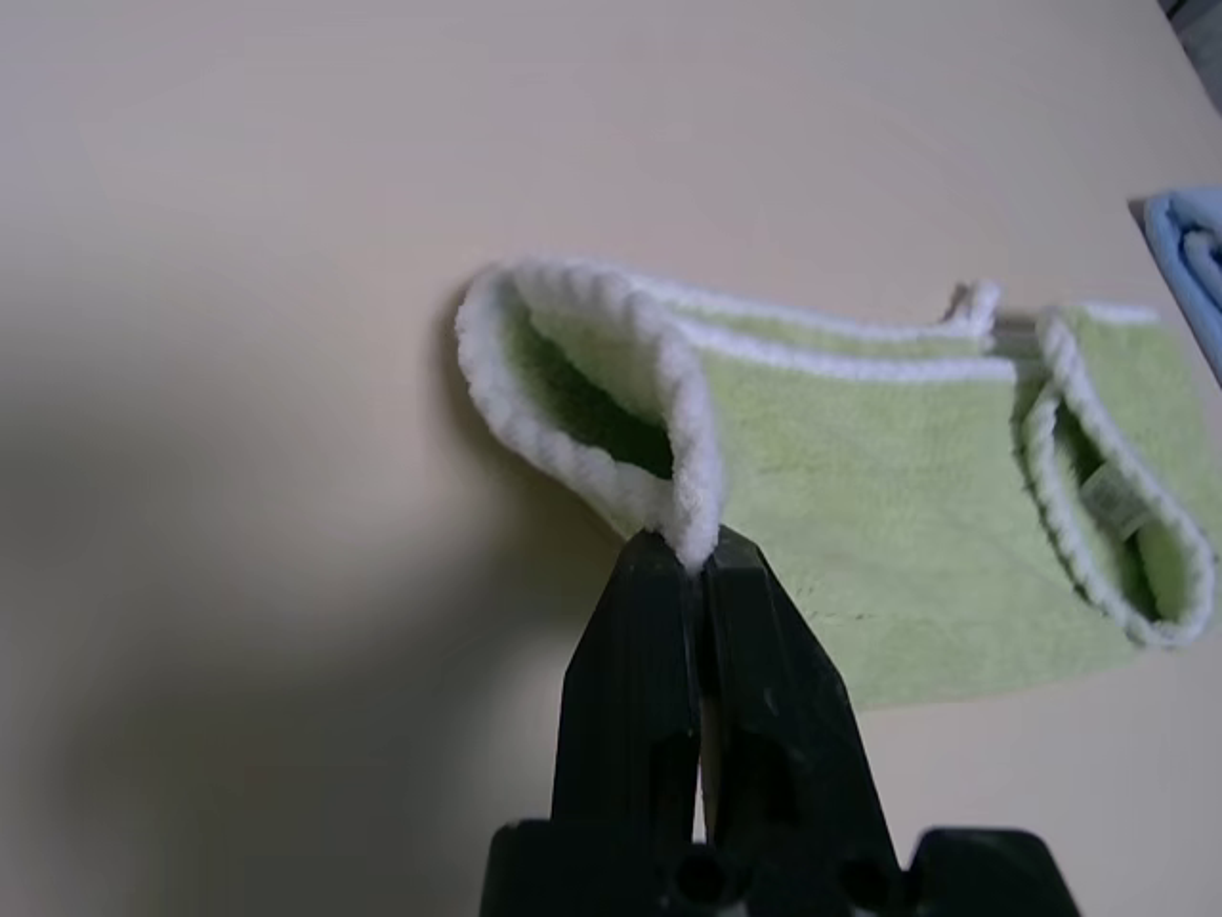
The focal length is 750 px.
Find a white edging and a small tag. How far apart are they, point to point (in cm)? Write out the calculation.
White edging: at (1180, 629), depth ≈ 25.6 cm
Small tag: at (1110, 497), depth ≈ 25.3 cm
Gap across the image ≈ 5.3 cm
Depth gap = 25.6 − 25.3 = 0.3 cm
Straight-line distance = √(gap across the image² + depth gap²) = √(5.3² + 0.3²) = 5.3 cm
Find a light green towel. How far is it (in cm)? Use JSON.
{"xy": [982, 507], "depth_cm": 21.0}
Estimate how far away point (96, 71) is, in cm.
13.7
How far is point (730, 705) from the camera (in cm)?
7.9
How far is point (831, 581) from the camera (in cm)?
17.3
